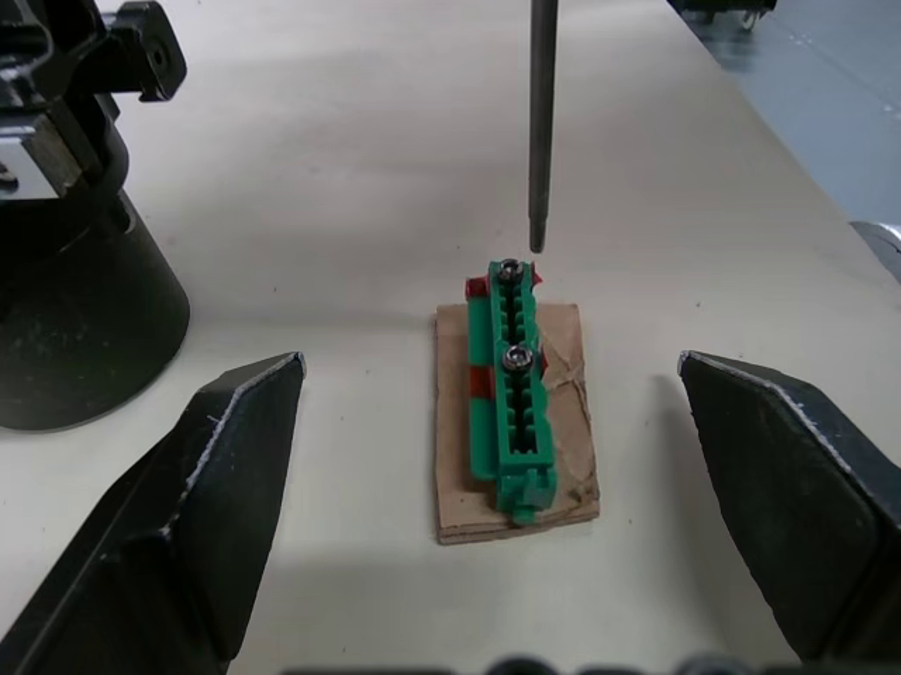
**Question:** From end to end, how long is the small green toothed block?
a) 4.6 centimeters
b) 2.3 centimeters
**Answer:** a

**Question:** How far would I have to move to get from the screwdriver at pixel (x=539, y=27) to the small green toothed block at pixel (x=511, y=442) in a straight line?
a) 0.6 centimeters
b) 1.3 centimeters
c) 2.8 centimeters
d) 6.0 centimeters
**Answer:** d

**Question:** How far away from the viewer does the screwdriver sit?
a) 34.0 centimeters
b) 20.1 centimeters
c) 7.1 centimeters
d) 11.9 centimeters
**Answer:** c

